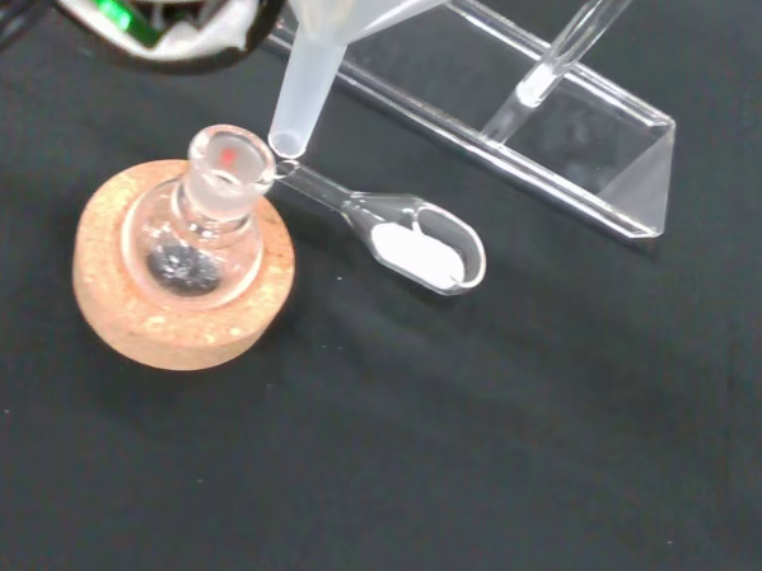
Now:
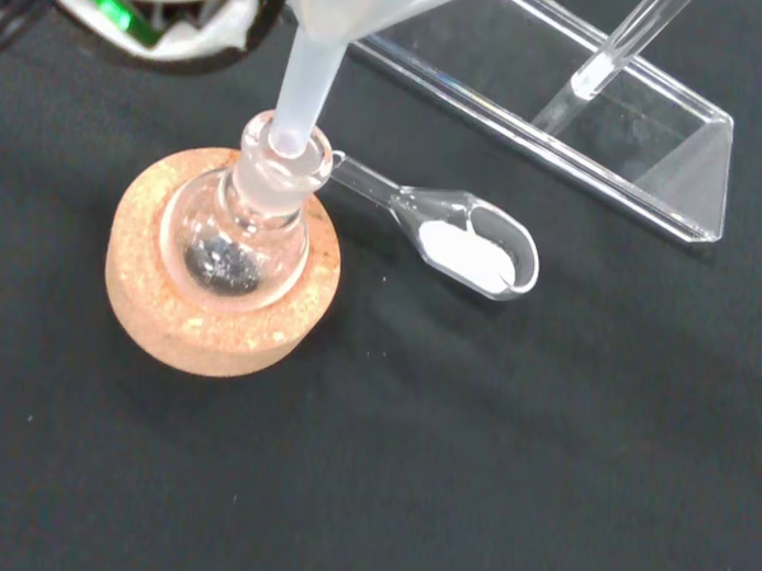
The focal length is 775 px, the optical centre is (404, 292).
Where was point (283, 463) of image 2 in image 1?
[243, 450]
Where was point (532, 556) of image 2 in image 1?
[481, 531]
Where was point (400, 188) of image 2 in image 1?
[351, 193]
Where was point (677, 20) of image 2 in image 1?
[620, 30]
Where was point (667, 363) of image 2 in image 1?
[610, 351]
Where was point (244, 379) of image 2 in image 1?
[206, 372]
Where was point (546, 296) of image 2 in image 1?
[494, 291]
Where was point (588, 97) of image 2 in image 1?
[533, 104]
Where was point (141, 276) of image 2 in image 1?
[105, 279]
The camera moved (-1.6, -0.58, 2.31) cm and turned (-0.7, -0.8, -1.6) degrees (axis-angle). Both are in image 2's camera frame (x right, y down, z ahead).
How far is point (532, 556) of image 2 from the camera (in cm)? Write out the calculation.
Match in image 1: (481, 531)
Lens distortion: small
Corrected for the turn = (481, 531) rotated by (0.7, 0.8, 1.6) degrees = (485, 523)
Disparity in x = 485 - 532 = -47 px
Pixels from centre = 485 - 404 = 81 px
Depth = (focal length × move right - pixels from centre × move ahead) / disparity = (775 × (-1.6) - 81 × 2.31) / (-47) = (-1240 - 187.11) / (-47) = -1427.11 / (-47) = 30.4 cm
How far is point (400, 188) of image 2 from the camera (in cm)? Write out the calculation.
Match in image 1: (351, 193)
Lens distortion: small
Corrected for the turn = (351, 193) rotated by (0.7, 0.8, 1.6) degrees = (365, 182)
Disparity in x = 365 - 400 = -35 px
Pixels from centre = 365 - 404 = -39 px
Depth = (focal length × move right - pixels from centre × move ahead) / disparity = (775 × (-1.6) - (-39) × 2.31) / (-35) = (-1240 - (-90.09)) / (-35) = -1149.91 / (-35) = 32.9 cm
